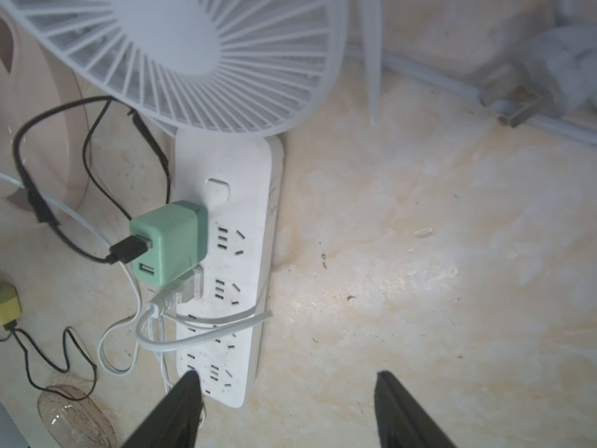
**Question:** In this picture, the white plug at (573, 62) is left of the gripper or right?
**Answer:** right

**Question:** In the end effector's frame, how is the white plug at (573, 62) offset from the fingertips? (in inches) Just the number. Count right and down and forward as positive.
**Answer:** [5, -4, 3]

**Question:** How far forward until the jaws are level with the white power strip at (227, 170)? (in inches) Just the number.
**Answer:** 4

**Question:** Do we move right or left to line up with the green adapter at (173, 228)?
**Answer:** left

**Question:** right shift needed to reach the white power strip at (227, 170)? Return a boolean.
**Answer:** false

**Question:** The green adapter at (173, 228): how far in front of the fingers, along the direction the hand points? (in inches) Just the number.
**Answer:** 3

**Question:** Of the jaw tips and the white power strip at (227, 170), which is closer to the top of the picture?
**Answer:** the white power strip at (227, 170)

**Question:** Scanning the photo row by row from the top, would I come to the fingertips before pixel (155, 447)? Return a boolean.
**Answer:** true

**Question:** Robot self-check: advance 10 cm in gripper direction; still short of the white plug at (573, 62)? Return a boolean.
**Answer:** false

